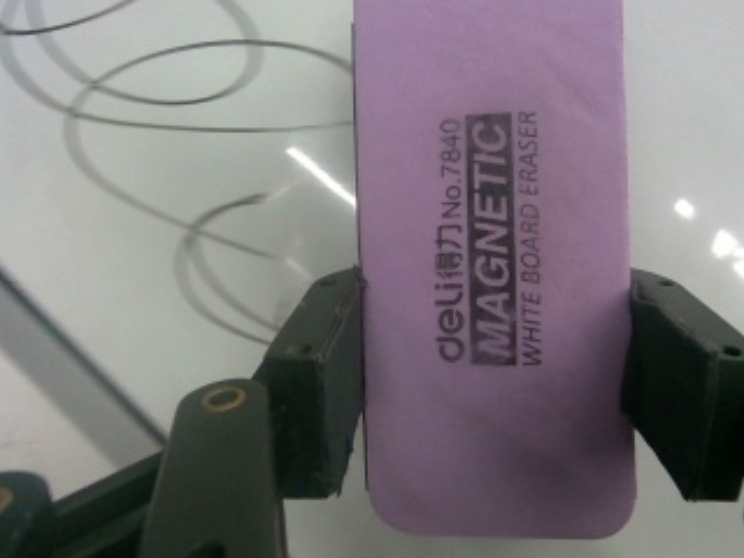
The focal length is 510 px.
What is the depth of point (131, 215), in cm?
13.1
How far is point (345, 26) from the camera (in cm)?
12.4
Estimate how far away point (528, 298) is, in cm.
9.1
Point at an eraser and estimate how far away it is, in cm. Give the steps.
Pixel: (489, 87)
Edge pixels: (362, 272), (630, 265)
Size in the image = √((630 - 362)² + (272 - 265)²) = 268 px
Physical size ≈ 4.8 cm
Distance = focal length · physical size / size in the image = 510 · 4.8 / 268 = 9.1 cm
